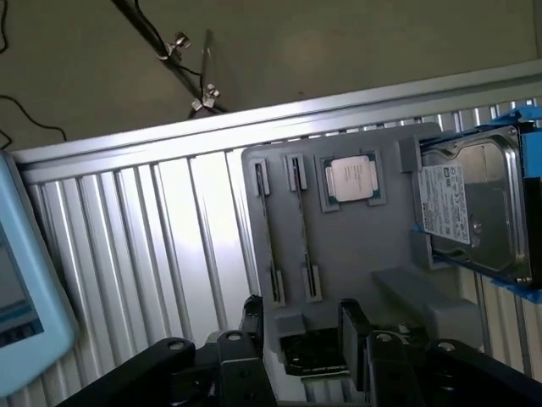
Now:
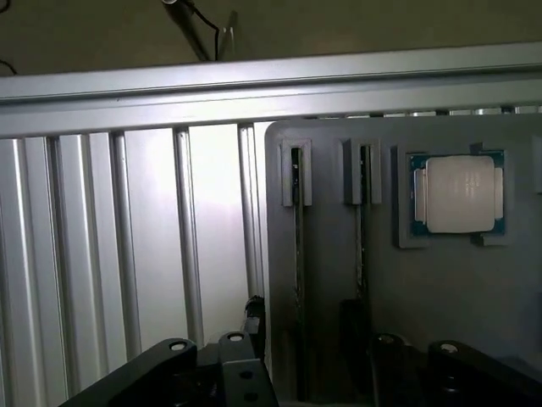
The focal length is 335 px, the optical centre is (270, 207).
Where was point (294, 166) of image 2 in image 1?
[257, 174]
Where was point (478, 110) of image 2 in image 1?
[363, 128]
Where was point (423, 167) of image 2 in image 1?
[330, 165]
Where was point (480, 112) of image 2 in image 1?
[364, 128]
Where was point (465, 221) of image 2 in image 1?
[356, 193]
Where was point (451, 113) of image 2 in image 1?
[347, 131]
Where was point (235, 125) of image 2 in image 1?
[222, 152]
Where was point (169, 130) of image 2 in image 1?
[184, 158]
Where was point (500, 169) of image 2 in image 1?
[373, 161]
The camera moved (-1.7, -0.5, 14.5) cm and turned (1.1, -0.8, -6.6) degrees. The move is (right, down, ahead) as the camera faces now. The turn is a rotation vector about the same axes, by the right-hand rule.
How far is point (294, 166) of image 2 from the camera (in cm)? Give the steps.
In image 1: (257, 174)
Lens distortion: small
Without the rotation = (257, 174) rotated by (-1.1, 0.8, 6.6) degrees = (265, 179)
Parallax in x = 265 - 294 = -29 px
Pixels from centre = 265 - 270 = -5 px
Depth = (focal length * move right - pixels from centre * move ahead) / parallax = (335 * (-1.7) - (-5) * 14.5) / (-29) = (-569.5 - (-72.5)) / (-29) = -497 / (-29) = 17.1 cm
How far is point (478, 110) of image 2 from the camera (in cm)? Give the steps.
In image 1: (363, 128)
Lens distortion: small
Without the rotation = (363, 128) rotated by (-1.1, 0.8, 6.6) degrees = (376, 146)
Parallax in x = 376 - 478 = -102 px
Pixels from centre = 376 - 270 = 106 px
Depth = (focal length * move right - pixels from centre * move ahead) / parallax = (335 * (-1.7) - 106 * 14.5) / (-102) = (-569.5 - 1537) / (-102) = -2106.5 / (-102) = 20.7 cm
